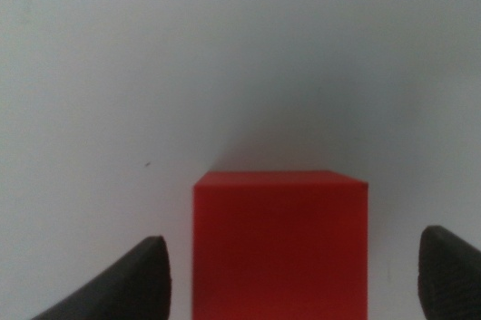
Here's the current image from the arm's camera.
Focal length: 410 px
end effector lateral offset to the red cube	Left by 6 mm
